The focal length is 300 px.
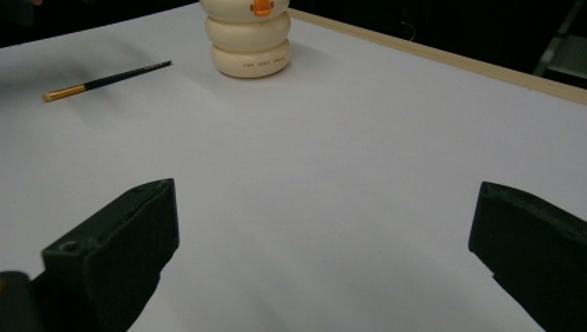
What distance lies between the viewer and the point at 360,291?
0.17m

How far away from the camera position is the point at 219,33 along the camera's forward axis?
0.34 m

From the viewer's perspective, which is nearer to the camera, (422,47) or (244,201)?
(244,201)

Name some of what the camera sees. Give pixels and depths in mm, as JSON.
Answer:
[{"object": "brush", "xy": [104, 82], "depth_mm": 371}, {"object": "holder", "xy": [251, 36], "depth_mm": 336}]

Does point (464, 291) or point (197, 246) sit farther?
point (197, 246)

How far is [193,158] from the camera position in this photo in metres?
0.27

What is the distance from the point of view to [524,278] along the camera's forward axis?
0.243 ft

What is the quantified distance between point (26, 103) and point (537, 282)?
467mm

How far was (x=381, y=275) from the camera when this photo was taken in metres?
0.18

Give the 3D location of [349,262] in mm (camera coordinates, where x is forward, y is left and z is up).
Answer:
(188, -35, -60)

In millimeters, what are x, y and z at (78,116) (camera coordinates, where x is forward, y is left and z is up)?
(319, 230, 53)

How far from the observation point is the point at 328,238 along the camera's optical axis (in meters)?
0.20

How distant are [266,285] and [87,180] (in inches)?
7.10

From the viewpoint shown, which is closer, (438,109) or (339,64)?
(438,109)

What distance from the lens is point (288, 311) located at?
167mm

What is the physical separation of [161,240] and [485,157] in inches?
10.56

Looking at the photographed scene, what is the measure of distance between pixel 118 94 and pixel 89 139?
0.282ft

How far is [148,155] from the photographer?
0.27 meters
